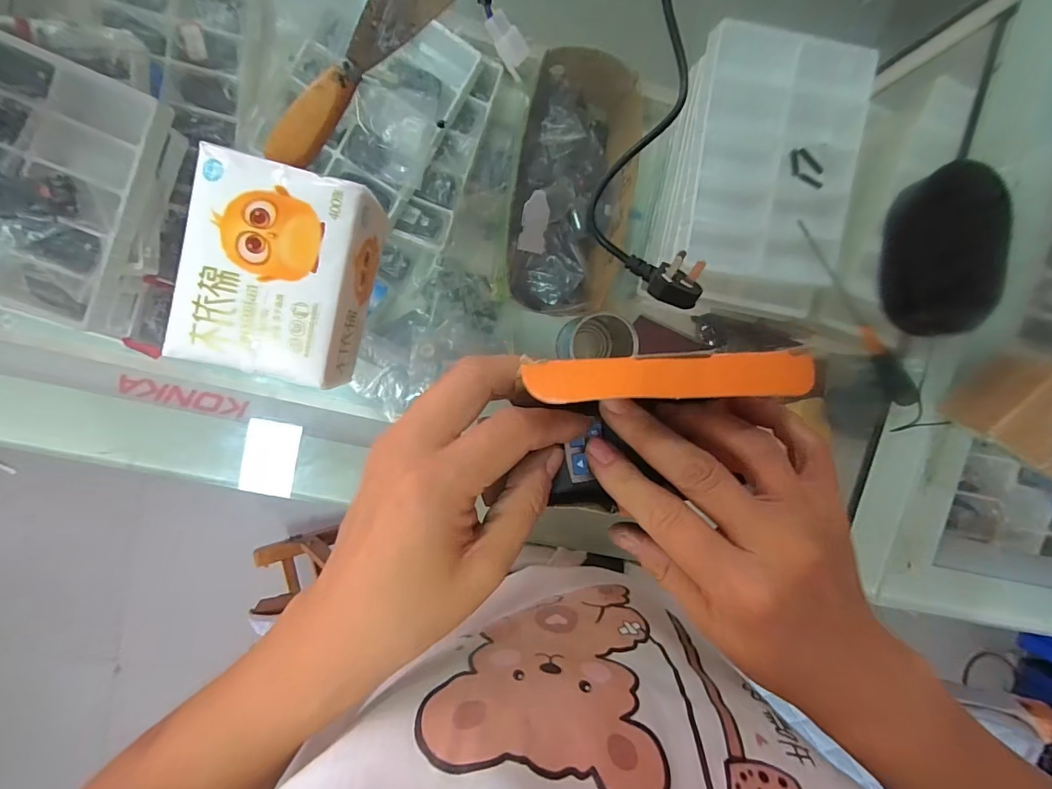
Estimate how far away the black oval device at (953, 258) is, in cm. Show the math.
Endpoints: (955, 159), (955, 335)
Physical span: about 13.0 cm
Span in pixels = 335 - 159 = 176 px
Focal length: about 440 px
Distance from the camera = focal length * physical span / span in pixels = 440 * 13.0 / 176 = 32.5 cm
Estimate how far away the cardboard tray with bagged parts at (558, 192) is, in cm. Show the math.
Endpoints: (598, 50), (551, 314)
Physical span: about 34.2 cm
Span in pixels = sqrt((598 - 551)^2 + (314 - 50)^2) = 268 px
Distance from the camera = focal length * physical span / span in pixels = 440 * 34.2 / 268 = 56.1 cm
